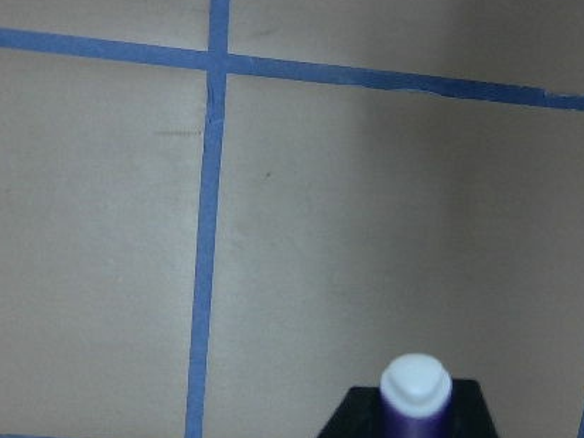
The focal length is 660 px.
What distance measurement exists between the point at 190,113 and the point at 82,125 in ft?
0.189

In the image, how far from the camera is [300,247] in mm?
376

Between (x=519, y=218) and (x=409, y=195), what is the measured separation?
65mm

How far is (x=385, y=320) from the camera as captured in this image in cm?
38.6

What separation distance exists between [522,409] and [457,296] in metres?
0.087

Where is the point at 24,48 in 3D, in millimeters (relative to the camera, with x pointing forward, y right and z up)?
(351, -138, 89)

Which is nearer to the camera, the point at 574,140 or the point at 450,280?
the point at 574,140

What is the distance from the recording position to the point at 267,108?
353 millimetres

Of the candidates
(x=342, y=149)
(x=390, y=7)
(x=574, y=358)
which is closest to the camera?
(x=390, y=7)

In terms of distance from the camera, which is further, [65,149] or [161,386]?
[161,386]

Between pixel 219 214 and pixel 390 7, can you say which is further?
pixel 219 214

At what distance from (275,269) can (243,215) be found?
3.6 centimetres

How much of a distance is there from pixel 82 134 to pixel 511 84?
233 mm

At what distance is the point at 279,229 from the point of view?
37.3 centimetres

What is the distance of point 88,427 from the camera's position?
1.363 feet

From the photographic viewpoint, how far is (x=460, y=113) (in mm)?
348

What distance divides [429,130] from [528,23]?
0.077 meters

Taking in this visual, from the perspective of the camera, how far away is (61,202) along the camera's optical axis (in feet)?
1.231

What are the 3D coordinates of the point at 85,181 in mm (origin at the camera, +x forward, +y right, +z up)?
(371, -112, 21)

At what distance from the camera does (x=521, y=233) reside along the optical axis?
1.202 feet

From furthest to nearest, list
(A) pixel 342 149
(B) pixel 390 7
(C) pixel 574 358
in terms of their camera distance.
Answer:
1. (C) pixel 574 358
2. (A) pixel 342 149
3. (B) pixel 390 7

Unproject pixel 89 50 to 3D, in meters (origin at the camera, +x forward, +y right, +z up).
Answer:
(0.350, -0.105, 0.088)

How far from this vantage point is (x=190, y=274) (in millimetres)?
384
